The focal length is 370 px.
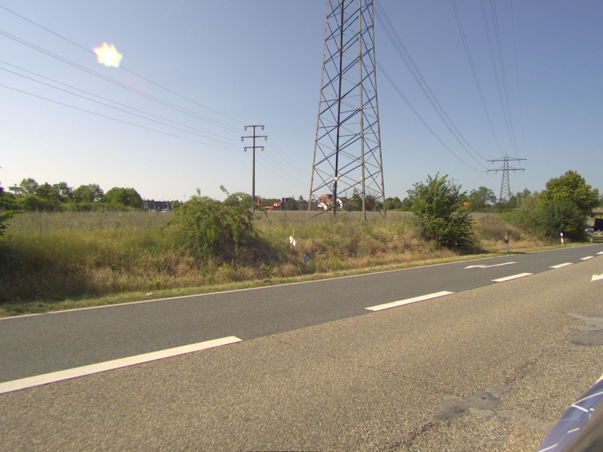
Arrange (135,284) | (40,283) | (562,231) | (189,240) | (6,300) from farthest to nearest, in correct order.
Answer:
(562,231) → (189,240) → (135,284) → (40,283) → (6,300)

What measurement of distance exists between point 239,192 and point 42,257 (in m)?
6.47

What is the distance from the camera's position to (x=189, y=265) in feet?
37.9

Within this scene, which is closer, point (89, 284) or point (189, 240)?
point (89, 284)

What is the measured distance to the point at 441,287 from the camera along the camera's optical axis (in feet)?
31.6

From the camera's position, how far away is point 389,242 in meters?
19.8

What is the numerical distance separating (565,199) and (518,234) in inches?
444

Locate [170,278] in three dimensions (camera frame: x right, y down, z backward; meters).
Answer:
(-3.70, 1.43, -10.43)

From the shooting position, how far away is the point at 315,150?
3985 centimetres

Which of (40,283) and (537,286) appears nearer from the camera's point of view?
(40,283)

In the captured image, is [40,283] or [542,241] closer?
[40,283]

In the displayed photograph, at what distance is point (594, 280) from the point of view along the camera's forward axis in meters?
11.3

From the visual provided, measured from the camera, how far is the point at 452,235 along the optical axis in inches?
894

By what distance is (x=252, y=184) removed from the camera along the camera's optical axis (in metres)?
69.5

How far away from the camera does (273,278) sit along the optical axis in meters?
10.4

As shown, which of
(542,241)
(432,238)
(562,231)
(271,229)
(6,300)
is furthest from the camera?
(562,231)

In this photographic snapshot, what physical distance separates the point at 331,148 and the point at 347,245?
77.0ft

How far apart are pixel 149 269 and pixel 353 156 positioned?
35693mm

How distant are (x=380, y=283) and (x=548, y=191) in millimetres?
50938

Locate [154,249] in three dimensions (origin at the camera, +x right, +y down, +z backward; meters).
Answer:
(-4.60, 0.71, -11.51)

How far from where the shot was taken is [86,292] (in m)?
8.60

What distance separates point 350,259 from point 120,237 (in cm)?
902

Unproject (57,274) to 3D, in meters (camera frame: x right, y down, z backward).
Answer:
(-6.09, 1.16, -9.06)
